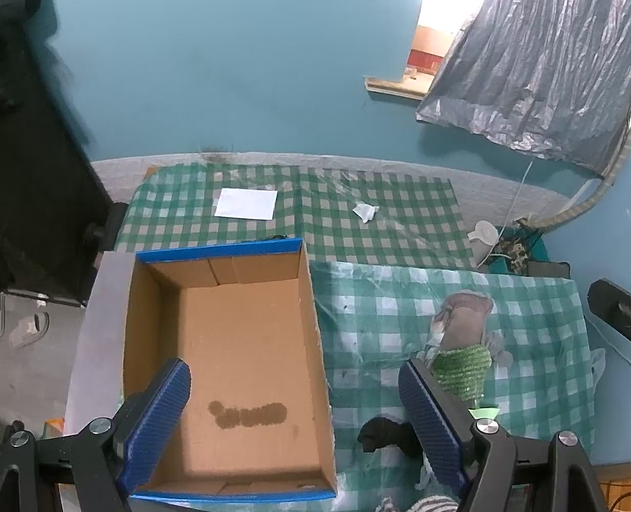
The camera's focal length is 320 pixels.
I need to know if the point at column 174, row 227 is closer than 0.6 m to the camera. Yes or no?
no
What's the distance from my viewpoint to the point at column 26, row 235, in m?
The camera is 0.654 m from the point at column 26, row 235.
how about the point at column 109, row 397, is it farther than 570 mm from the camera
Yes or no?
no
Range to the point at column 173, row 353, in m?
Estimated at 0.406 m.
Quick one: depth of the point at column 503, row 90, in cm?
I'd estimate 70.9 cm.
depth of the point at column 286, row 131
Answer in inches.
Depth: 37.7 in.
